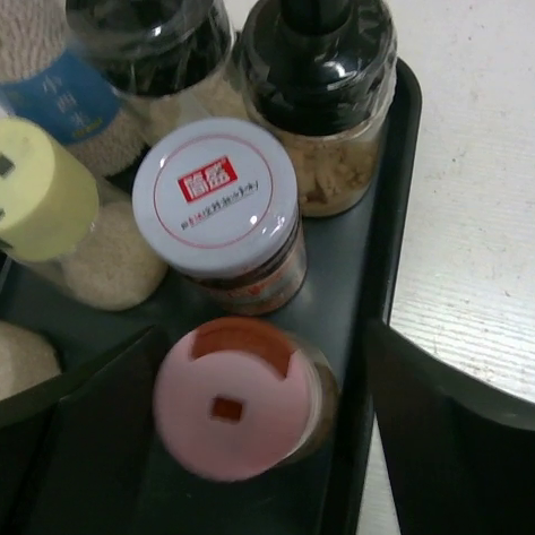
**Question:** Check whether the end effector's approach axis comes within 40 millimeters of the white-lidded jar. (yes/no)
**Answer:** yes

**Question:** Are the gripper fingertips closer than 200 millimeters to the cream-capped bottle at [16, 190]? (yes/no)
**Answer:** yes

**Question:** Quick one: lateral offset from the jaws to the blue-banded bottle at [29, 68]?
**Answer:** left by 100 millimeters

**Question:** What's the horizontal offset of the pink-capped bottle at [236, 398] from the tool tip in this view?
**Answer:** left by 7 millimeters

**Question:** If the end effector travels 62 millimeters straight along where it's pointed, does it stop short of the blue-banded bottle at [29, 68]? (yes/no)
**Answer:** yes

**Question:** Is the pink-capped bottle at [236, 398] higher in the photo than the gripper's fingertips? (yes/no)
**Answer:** no

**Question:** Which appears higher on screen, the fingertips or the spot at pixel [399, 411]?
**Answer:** the fingertips

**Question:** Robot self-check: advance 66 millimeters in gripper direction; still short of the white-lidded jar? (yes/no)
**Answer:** no

